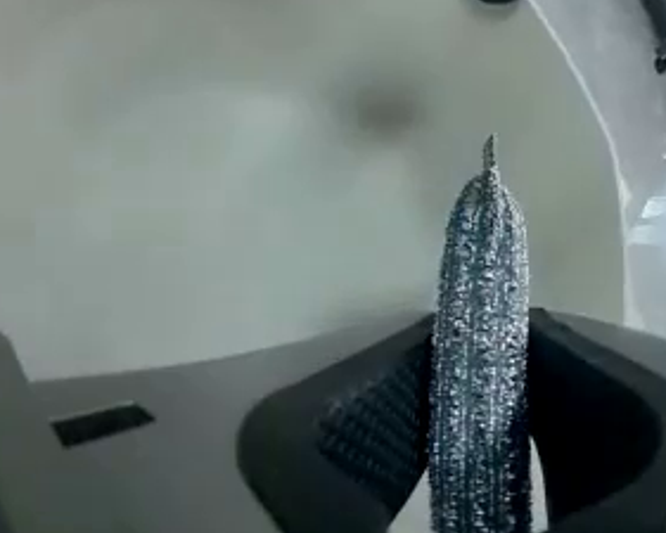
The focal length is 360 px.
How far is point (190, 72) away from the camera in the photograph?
16.7cm

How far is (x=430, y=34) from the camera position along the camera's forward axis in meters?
0.133

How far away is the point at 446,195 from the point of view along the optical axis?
0.186 meters

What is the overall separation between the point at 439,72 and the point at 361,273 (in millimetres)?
113

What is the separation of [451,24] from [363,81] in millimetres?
56

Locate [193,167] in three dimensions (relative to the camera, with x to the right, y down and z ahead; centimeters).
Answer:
(-7.0, -4.4, 18.2)

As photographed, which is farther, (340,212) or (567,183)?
(340,212)

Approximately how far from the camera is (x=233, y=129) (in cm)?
18.1

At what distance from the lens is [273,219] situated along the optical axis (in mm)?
193

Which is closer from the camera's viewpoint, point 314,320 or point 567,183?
point 567,183

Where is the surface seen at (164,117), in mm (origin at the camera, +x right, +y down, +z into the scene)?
(-85, -64, 172)

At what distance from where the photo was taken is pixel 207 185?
0.185m

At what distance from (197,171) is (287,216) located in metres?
0.049

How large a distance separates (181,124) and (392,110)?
105 mm

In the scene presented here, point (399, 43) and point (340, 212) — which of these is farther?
point (340, 212)

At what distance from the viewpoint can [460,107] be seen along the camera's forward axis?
15.4cm

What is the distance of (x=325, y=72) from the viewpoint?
0.552 feet
